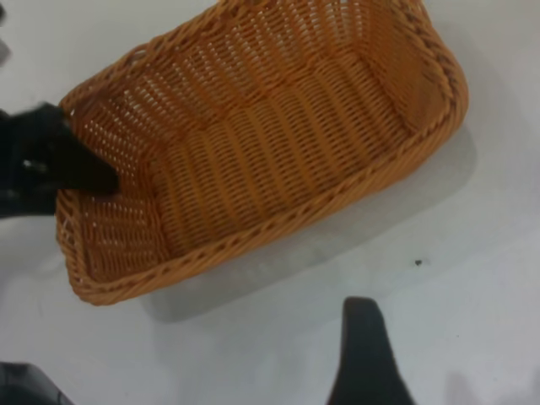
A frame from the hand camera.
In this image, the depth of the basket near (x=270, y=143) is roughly 42.5 centimetres.
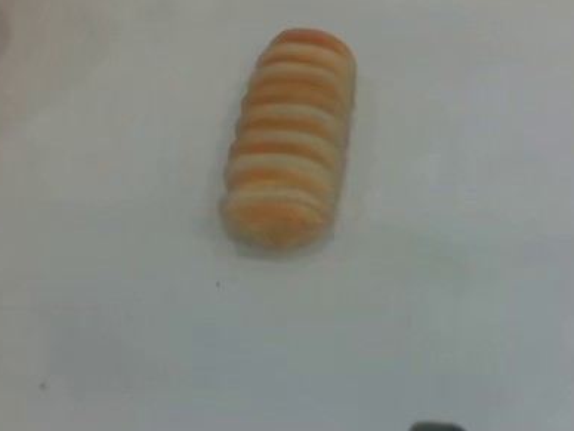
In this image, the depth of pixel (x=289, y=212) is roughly 47.5 centimetres.
